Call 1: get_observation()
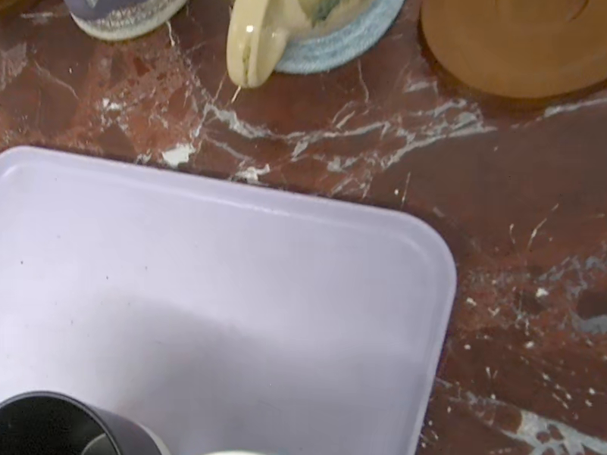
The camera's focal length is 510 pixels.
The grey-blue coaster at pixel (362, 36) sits 347 mm from the camera.
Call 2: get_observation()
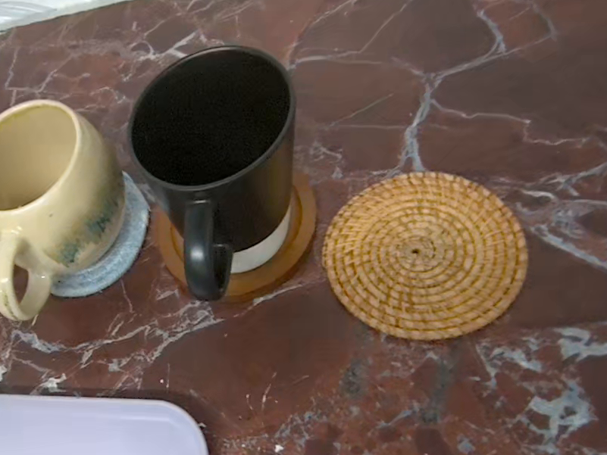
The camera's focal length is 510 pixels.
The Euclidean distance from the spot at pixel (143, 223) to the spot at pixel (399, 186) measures 173 mm.
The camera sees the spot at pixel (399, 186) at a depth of 375 mm.
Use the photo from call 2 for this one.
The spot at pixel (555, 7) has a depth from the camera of 447 mm.
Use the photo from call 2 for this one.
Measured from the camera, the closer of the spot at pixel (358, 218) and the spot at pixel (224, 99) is the spot at pixel (224, 99).
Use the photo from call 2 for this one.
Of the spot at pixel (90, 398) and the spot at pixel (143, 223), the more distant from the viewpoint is the spot at pixel (143, 223).
